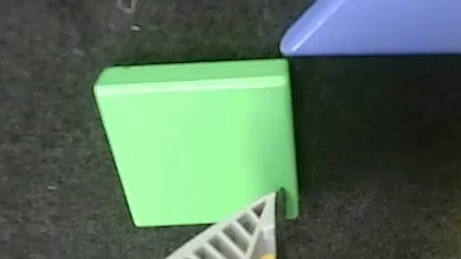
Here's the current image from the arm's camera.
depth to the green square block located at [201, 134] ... 10.9 cm
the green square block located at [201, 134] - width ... 3.5 cm
